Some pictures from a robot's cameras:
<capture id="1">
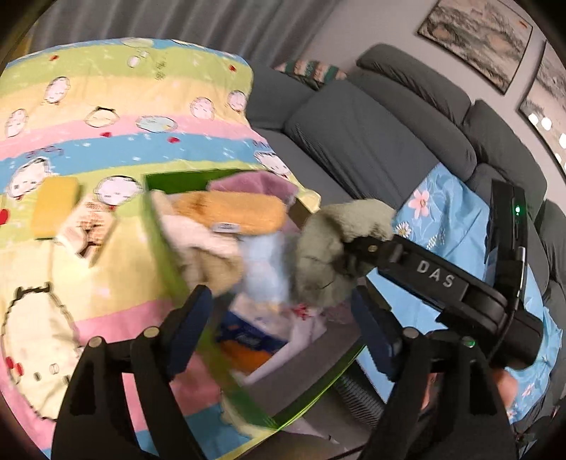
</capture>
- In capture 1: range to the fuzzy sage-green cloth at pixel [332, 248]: 0.176 m
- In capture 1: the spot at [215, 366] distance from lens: 0.142 m
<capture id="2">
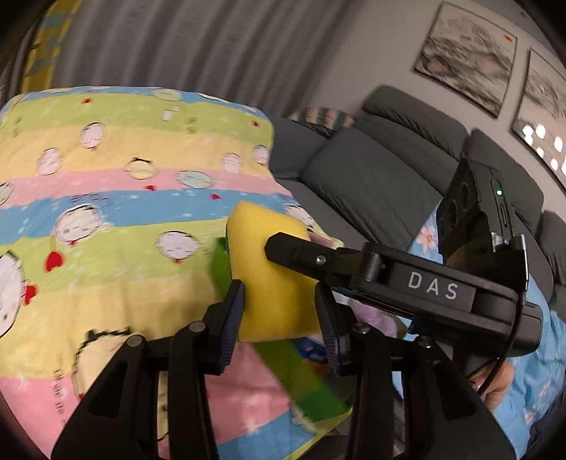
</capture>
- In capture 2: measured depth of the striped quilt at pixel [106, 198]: 0.338 m
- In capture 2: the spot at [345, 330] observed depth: 0.076 m
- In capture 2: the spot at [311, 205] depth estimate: 0.794 m
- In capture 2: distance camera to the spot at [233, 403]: 0.181 m
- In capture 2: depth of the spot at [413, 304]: 0.055 m
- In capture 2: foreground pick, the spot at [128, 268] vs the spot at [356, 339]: the spot at [356, 339]
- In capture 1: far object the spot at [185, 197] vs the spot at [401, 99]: the spot at [401, 99]
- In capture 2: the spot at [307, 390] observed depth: 0.188 m
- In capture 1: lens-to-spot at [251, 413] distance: 0.118 m
